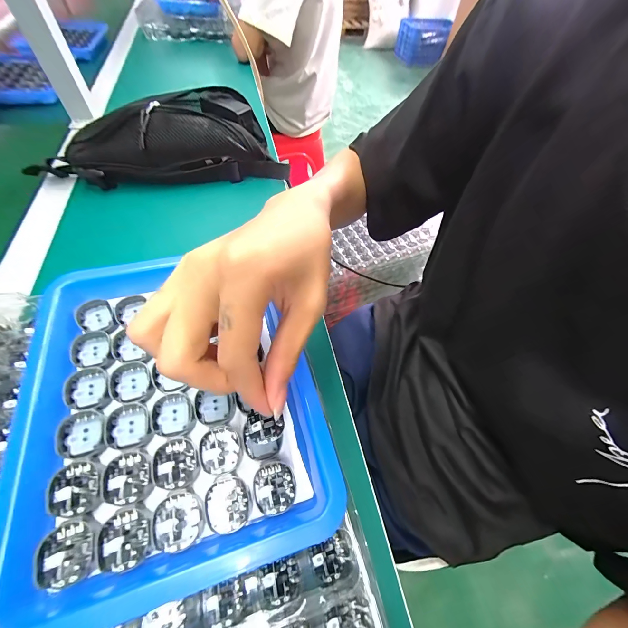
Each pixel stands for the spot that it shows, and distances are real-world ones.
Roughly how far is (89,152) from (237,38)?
50.7cm

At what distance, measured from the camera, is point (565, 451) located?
19.7 centimetres

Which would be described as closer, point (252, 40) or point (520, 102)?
point (520, 102)

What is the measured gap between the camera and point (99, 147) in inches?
15.53

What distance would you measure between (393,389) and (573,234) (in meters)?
0.224

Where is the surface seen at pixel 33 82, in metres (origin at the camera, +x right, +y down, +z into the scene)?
(-0.551, -0.455, 0.558)

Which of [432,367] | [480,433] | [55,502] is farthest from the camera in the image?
[432,367]

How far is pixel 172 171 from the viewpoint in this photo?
40.1cm

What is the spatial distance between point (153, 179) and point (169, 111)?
0.341 ft

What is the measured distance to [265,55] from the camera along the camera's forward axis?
854mm

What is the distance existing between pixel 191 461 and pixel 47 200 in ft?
1.330

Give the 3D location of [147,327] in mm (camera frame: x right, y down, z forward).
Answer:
(-81, 7, 139)

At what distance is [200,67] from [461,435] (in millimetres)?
1002

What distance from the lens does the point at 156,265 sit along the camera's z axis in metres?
0.236

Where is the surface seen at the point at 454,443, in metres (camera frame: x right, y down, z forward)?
(0.144, 0.133, 0.290)

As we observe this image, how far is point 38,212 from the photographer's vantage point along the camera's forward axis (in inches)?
13.97

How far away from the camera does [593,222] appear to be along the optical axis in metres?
0.145

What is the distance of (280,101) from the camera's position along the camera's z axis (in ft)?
2.779

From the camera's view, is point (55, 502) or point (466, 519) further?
point (466, 519)

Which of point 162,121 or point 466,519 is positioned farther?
point 162,121

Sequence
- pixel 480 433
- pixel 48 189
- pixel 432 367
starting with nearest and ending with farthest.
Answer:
pixel 480 433
pixel 432 367
pixel 48 189

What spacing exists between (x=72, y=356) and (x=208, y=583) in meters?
0.170

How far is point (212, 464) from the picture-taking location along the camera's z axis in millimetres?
176
